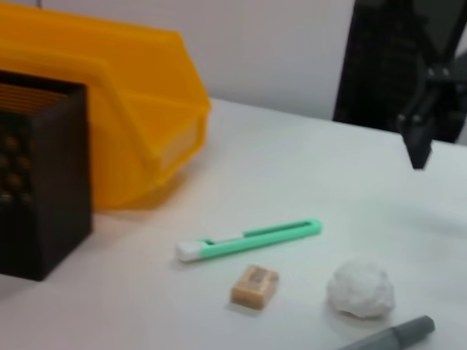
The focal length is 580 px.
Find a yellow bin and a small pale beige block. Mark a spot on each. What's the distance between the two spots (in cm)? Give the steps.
Yellow bin: pixel (148, 100), depth: about 52.9 cm
Small pale beige block: pixel (254, 289), depth: about 36.5 cm
Offset across the image: about 19.0 cm
Depth offset = 52.9 - 36.5 = 16.4 cm
Total distance = sqrt(offset across the image^2 + depth offset^2) = sqrt(19.0^2 + 16.4^2) = 25.1 cm
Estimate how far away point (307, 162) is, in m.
0.603
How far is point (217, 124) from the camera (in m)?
0.673
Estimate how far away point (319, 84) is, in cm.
76.1
